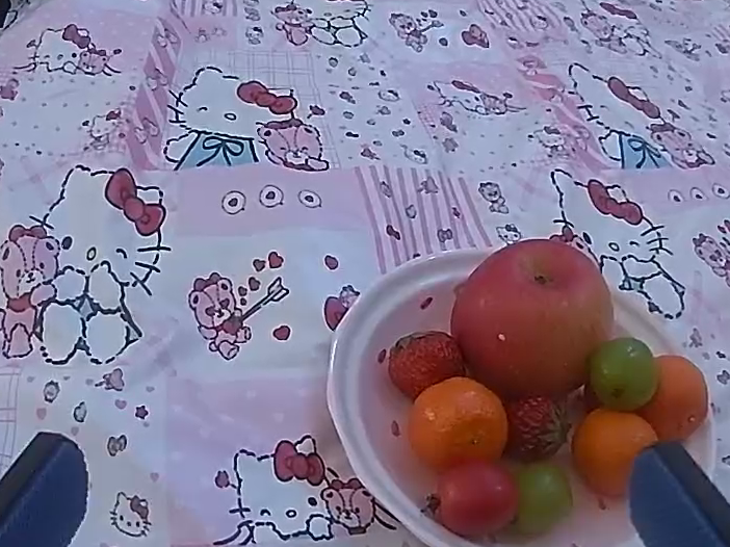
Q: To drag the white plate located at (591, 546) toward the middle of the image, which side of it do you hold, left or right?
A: left
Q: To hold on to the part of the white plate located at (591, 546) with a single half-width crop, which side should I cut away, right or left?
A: left
